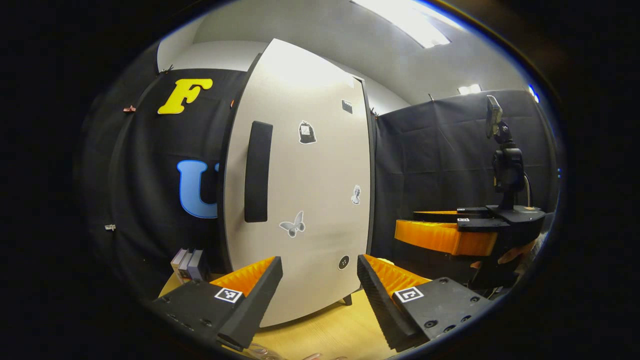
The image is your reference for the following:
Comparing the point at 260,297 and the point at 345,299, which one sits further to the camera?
the point at 345,299

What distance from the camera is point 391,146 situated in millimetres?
1271

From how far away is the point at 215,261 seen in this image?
0.576 m

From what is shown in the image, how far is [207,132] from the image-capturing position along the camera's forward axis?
632 millimetres

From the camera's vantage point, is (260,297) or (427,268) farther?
(427,268)

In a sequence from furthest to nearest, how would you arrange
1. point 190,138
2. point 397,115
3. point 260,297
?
point 397,115 → point 190,138 → point 260,297

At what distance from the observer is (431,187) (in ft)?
3.161

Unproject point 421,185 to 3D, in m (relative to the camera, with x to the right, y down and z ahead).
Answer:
(0.785, 0.030, 1.034)

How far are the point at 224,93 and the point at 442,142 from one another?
150.6cm

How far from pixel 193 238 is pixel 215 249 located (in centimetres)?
12.9

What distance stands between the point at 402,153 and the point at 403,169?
0.523 feet

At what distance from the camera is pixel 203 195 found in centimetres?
60.1

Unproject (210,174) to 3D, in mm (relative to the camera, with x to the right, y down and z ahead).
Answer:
(-507, -43, 631)

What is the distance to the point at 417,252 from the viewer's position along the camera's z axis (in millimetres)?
966

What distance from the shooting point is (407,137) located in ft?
3.741

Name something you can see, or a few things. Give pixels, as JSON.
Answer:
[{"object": "tall white cabinet door", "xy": [310, 200]}, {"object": "light wooden table", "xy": [340, 335]}, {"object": "stand", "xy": [505, 159]}]

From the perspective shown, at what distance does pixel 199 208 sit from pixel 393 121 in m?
1.605

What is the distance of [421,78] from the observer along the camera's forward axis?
1321mm
